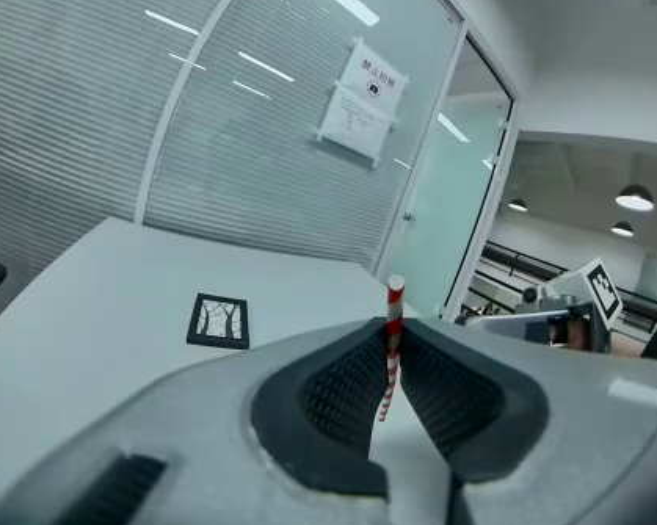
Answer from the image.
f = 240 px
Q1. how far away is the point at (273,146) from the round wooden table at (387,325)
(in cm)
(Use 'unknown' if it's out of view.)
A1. unknown

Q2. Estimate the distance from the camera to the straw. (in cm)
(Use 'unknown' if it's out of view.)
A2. 9.7

